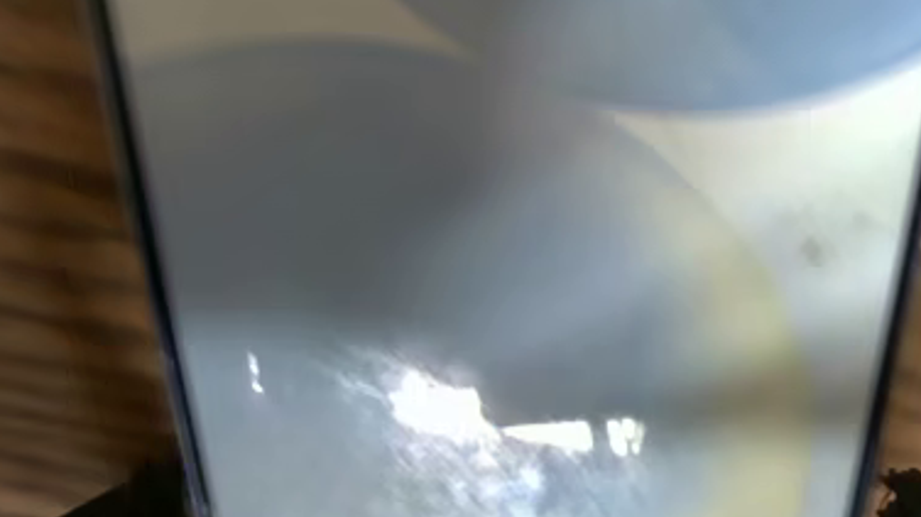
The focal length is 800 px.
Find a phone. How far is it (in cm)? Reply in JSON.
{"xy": [527, 79], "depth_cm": 7.6}
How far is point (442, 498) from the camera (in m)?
0.090
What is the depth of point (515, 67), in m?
0.075
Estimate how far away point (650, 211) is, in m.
0.082
